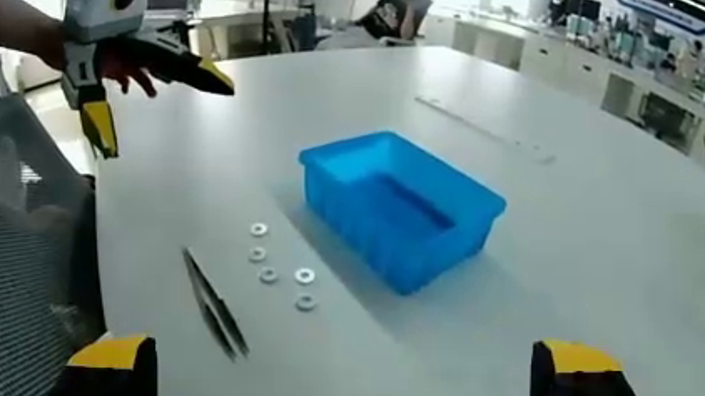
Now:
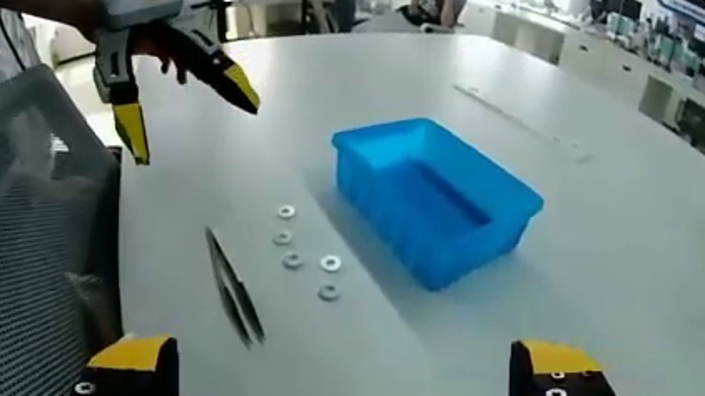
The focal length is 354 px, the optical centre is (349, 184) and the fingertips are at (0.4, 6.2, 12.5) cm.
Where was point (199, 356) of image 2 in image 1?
[182, 366]
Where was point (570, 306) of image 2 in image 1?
[539, 300]
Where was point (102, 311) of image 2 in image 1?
[86, 336]
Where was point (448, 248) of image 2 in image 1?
[417, 253]
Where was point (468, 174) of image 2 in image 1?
[432, 183]
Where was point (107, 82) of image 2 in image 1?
[76, 86]
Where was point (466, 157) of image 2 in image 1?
[430, 167]
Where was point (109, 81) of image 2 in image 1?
[78, 84]
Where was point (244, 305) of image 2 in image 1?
[225, 320]
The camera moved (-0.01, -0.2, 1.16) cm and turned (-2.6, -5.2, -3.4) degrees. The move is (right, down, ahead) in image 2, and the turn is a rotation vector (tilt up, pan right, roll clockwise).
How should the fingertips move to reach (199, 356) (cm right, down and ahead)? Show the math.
Same point in image 1: (182, 366)
Lens distortion: too large to triangulate
Depth by eye ≈ 18.8 cm
Right of the camera ≈ -9.4 cm
Down from the camera ≈ 10.8 cm
From the fingertips = (right, down, depth) - fingertips = (-9.4, 10.8, 18.8) - (0.4, 6.2, 12.5) = (-9.8, 4.6, 6.3) cm
Between the fingers? no
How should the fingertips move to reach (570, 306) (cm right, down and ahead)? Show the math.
Same point in image 1: (539, 300)
Lens distortion: too large to triangulate
Depth by eye ≈ 23.5 cm
Right of the camera ≈ 18.0 cm
Down from the camera ≈ 10.0 cm
From the fingertips = (right, down, depth) - fingertips = (18.0, 10.0, 23.5) - (0.4, 6.2, 12.5) = (17.6, 3.8, 11.0) cm
Between the fingers? no
